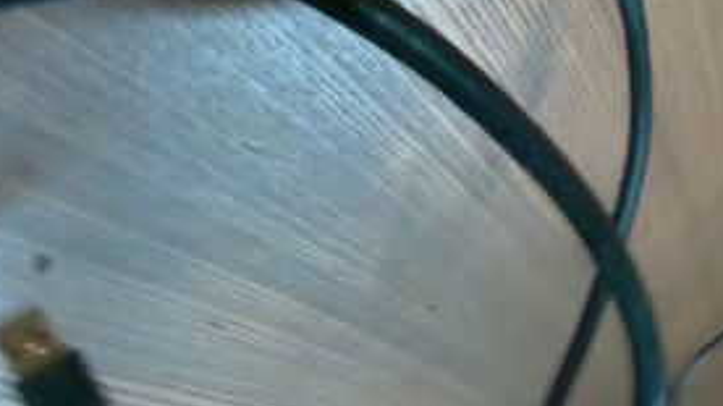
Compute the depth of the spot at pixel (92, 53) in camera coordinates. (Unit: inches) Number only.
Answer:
7
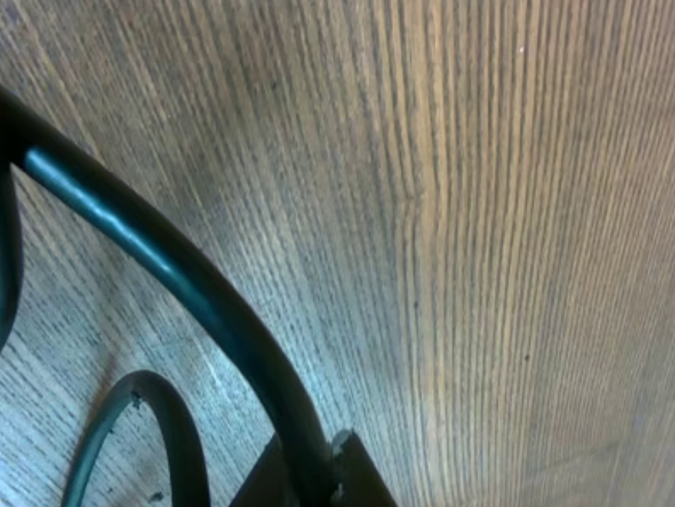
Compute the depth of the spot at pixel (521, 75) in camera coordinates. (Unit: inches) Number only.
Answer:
5
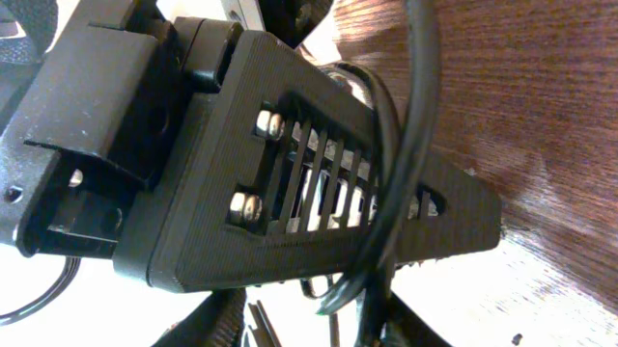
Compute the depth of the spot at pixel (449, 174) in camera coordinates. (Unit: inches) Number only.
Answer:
3
